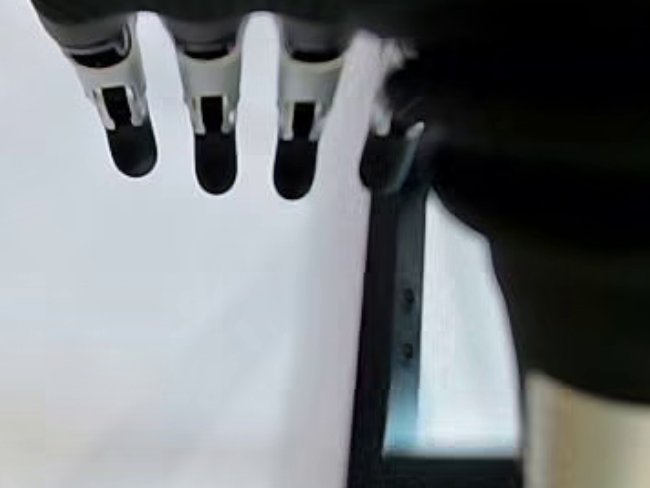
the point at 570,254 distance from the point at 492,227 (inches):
0.4
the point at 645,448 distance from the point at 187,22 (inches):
3.5
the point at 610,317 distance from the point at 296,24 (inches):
2.2
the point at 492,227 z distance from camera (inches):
2.8
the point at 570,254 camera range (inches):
2.6
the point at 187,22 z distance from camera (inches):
3.2
